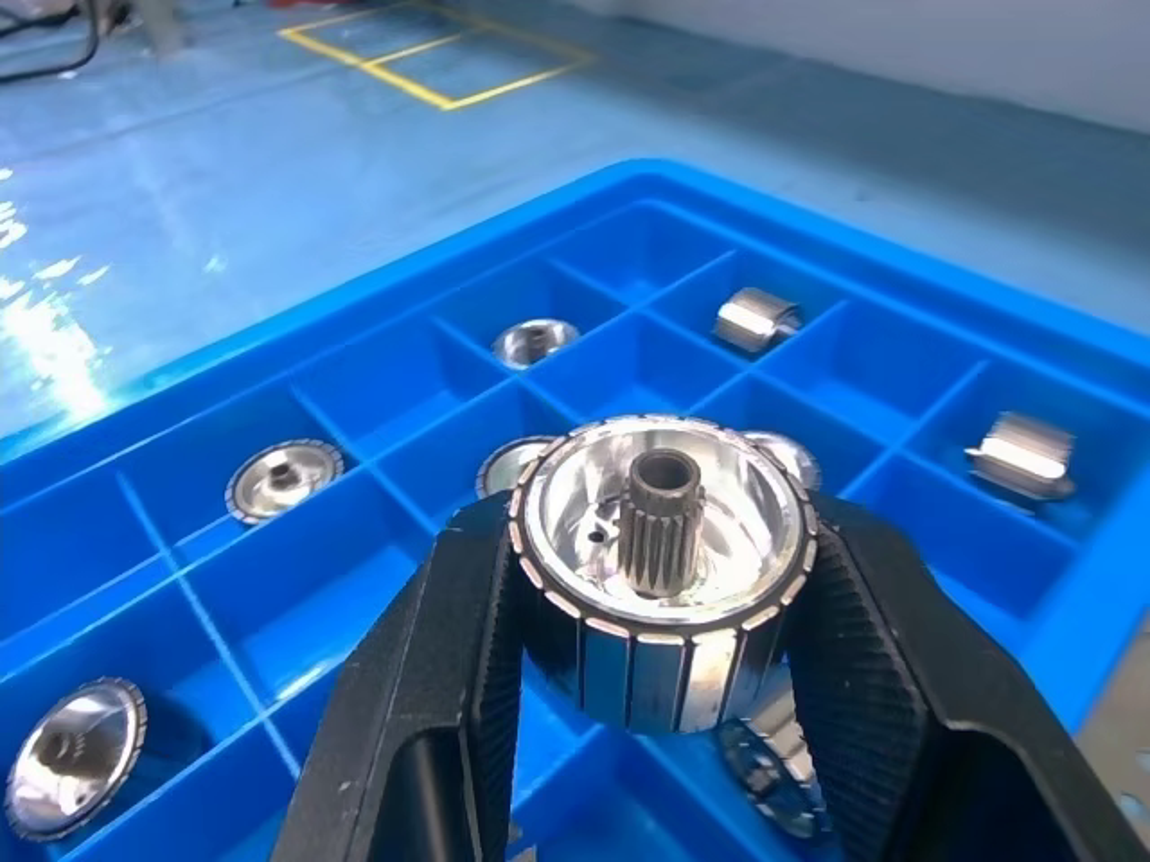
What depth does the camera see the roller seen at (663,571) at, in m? About 0.079 m.
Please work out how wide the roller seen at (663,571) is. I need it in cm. That'd be about 3.0 cm.
